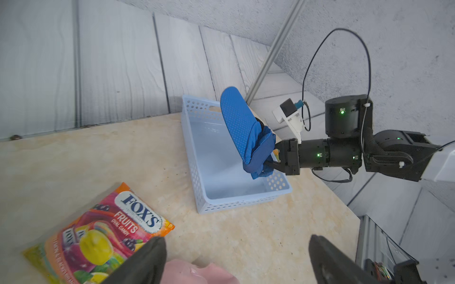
Q: Which side would I find the blue cloth @ [253, 139] on relative to my fingers, left or right?
A: right
Q: Looking at the image, is the colourful candy bag @ [81, 255] situated on the gripper's left or right?
A: left
Q: Along the gripper's pointing direction, how far is the fingertip plane from the blue cloth @ [253, 139] in mm? Roughly is fine.
A: approx. 190 mm
Q: how much further forward from fingertips to the colourful candy bag @ [81, 255]
Use mm. Roughly is fine.
A: approx. 75 mm
